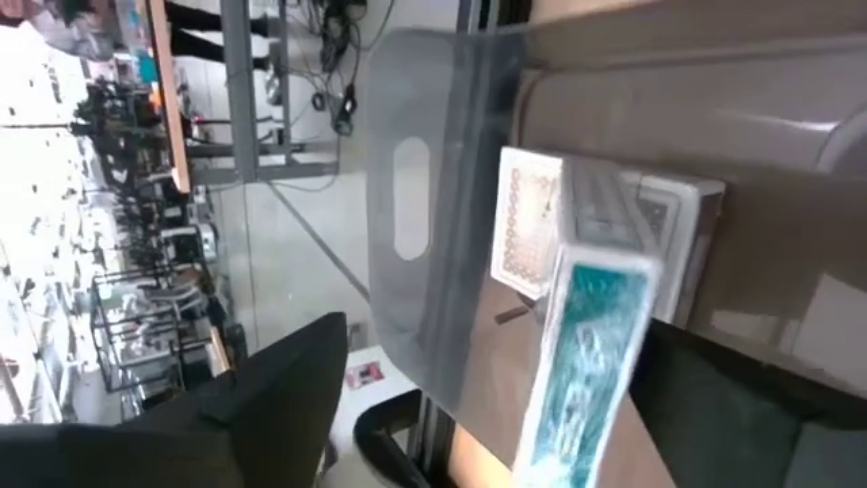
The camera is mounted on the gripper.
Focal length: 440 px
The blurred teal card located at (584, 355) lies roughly 34 millimeters from the fingertips.
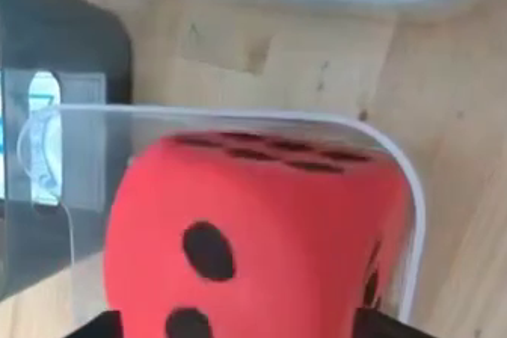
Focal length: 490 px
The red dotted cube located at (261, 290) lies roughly 23 millimeters from the fingertips.
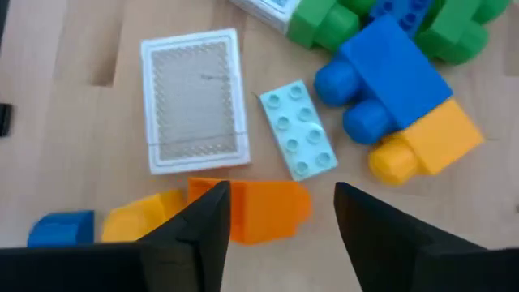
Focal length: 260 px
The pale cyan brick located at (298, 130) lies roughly 71 millimeters from the fingertips.
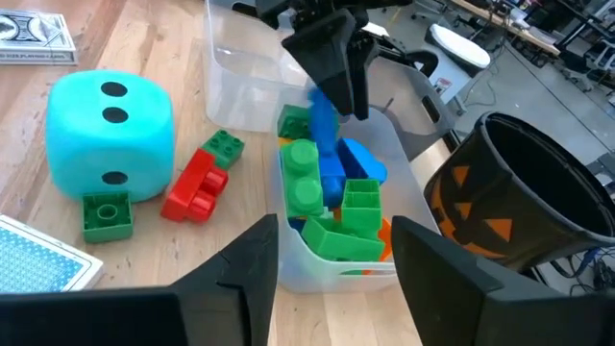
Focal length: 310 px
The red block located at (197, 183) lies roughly 195 millimeters from the fingertips.
